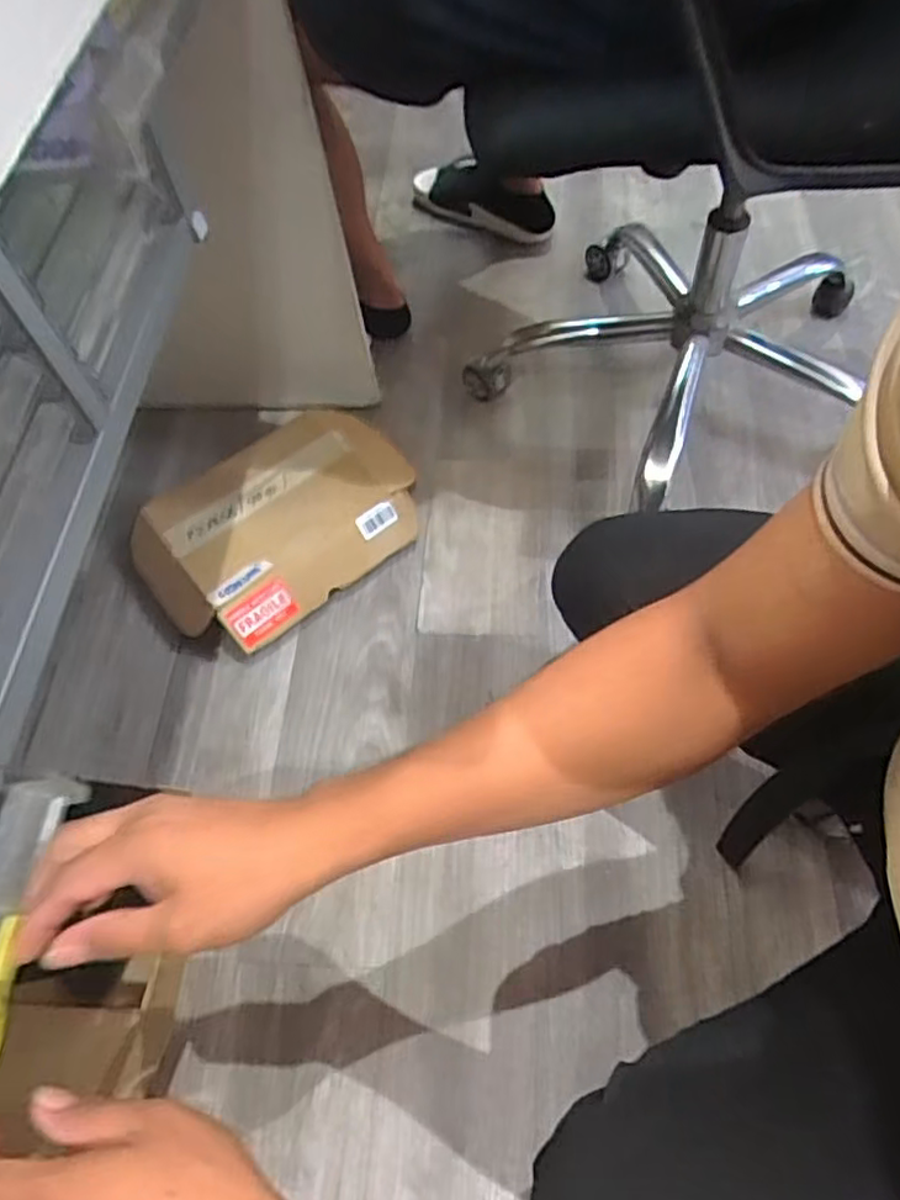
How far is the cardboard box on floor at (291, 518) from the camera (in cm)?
98.7
